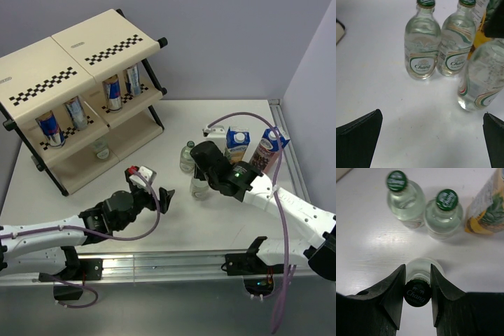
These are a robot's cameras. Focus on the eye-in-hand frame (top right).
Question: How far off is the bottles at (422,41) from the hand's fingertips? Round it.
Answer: 18 centimetres

